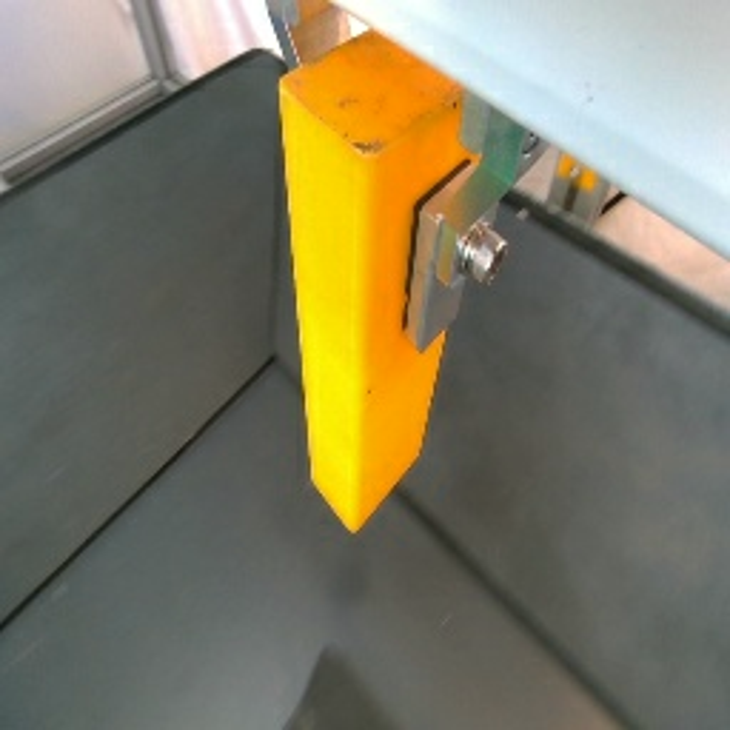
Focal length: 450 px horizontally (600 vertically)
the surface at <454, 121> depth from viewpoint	11.3 cm
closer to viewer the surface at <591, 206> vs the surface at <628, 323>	the surface at <628, 323>
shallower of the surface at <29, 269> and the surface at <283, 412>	the surface at <29, 269>
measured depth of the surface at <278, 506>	40.2 cm
